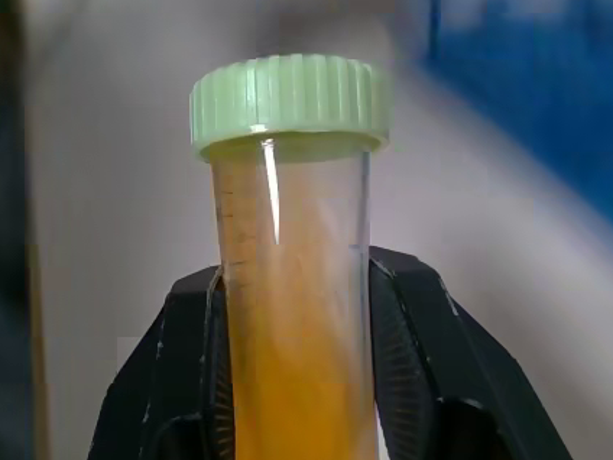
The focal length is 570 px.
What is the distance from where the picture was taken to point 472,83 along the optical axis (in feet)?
0.935

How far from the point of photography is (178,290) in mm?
92

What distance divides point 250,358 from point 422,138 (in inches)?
8.21

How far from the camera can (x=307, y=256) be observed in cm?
8.8

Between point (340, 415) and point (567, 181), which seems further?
point (567, 181)

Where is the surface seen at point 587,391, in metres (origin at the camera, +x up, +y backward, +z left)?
(-0.051, -0.186, -0.089)

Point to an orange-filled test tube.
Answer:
(291, 342)

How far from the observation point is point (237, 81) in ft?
0.282

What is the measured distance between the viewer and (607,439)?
17.6cm

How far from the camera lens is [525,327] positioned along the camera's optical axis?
204 millimetres

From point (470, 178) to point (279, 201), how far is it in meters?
0.186

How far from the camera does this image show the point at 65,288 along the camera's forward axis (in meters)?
0.243

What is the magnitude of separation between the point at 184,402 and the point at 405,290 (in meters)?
0.039

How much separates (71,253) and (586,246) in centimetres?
21.6

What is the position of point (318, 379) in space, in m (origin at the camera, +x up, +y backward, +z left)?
(-0.023, -0.088, -0.002)

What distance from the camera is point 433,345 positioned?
0.073m

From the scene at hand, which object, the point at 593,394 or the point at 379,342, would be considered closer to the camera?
the point at 379,342
